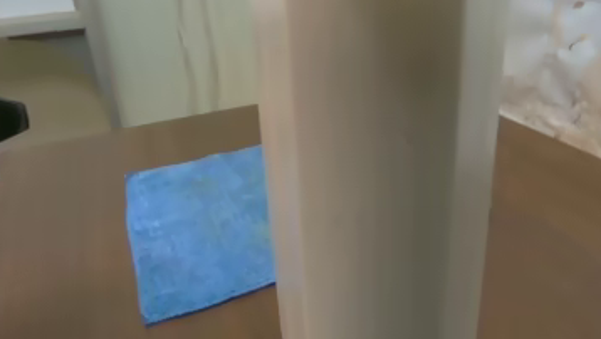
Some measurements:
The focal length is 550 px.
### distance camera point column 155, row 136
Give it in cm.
~80.3 cm

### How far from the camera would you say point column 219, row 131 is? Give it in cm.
~79.5 cm

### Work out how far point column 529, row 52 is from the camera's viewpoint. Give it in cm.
~66.2 cm

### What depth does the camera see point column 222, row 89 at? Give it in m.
~1.674 m

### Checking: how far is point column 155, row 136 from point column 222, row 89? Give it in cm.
~89.1 cm

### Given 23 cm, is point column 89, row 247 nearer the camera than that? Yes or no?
no

